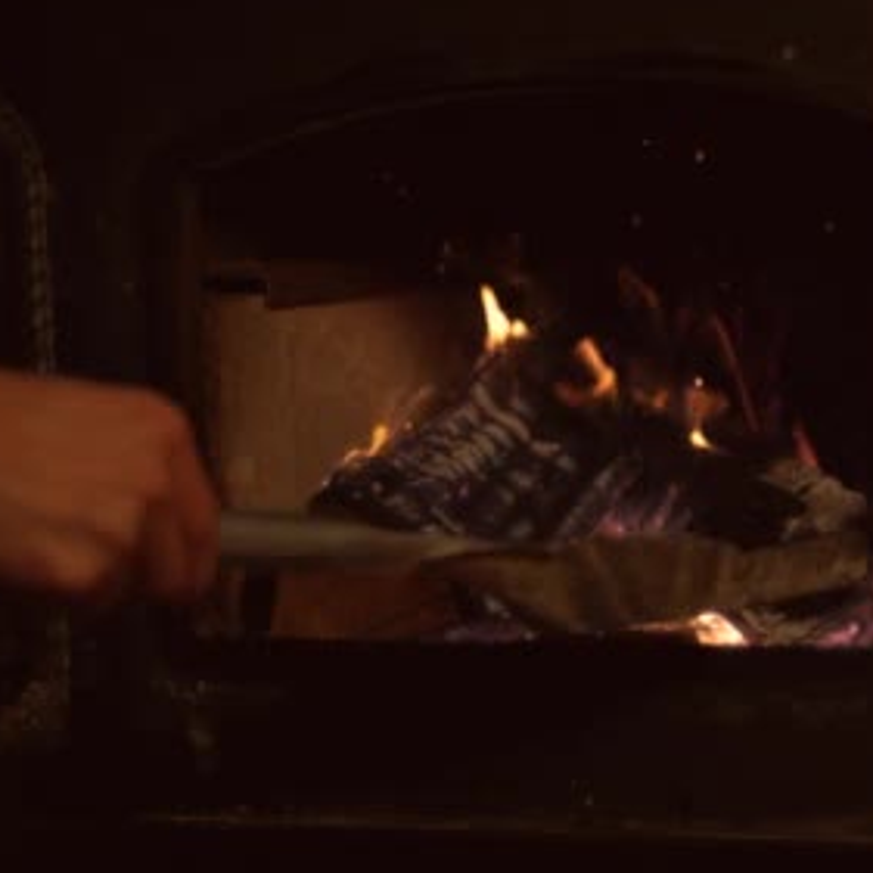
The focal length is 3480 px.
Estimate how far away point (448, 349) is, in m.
1.62
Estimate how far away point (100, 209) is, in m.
1.44
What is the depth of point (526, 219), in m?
1.59
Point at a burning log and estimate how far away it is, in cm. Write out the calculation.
Location: (479, 464)
Opposite edges: (315, 507), (604, 430)
Apparent size = √((604 − 315)² + (507 − 430)²) = 299 px
True size ≈ 13.0 cm
Distance = focal length × true size / apparent size = 3480 × 13.0 / 299 = 151.3 cm
